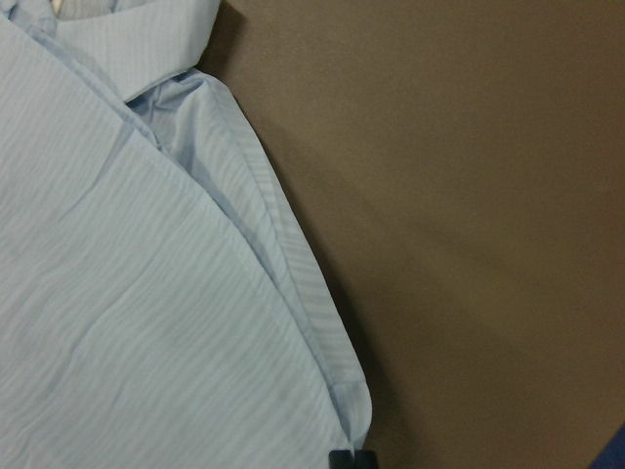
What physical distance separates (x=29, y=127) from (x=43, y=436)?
0.538 ft

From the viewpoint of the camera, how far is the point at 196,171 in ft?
0.71

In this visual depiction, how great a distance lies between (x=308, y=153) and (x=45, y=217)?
0.483 feet

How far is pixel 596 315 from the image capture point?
17.0 centimetres

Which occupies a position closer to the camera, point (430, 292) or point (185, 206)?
point (430, 292)

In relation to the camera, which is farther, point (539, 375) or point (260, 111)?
point (260, 111)

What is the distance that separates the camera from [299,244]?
197mm

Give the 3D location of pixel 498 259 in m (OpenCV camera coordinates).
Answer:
(0.074, 0.011, 0.181)

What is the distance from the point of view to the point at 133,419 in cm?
21.5

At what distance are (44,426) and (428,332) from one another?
0.20 m

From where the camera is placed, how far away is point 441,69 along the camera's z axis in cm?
19.3

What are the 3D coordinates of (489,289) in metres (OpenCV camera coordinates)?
(0.071, 0.023, 0.181)

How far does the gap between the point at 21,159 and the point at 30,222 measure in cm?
3.6

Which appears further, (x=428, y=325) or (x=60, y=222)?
(x=60, y=222)

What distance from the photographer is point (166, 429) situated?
210 millimetres

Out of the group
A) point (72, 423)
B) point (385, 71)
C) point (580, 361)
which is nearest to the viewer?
point (580, 361)

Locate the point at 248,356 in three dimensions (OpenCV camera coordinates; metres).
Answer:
(-0.029, 0.055, 0.203)

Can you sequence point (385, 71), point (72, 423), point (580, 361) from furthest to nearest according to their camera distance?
point (72, 423)
point (385, 71)
point (580, 361)

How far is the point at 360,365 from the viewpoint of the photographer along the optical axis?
0.18 meters

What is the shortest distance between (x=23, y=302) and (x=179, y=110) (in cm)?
13.2

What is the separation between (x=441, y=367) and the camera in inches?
7.23

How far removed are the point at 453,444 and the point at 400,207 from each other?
3.85 inches

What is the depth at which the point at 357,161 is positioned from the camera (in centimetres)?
20.0
